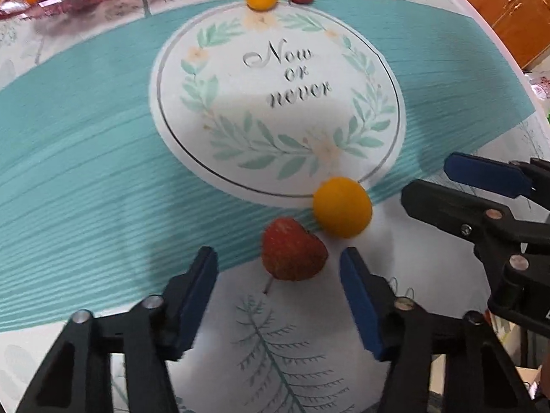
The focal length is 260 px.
Question: Please work out how wide the strawberry is. (in mm) A rough figure will do. Number only.
Answer: 35

Question: Any idea how far the orange seen at x=342, y=208 is from the strawberry seen at x=293, y=251, in mm? A rough figure will do. Number only.
Answer: 34

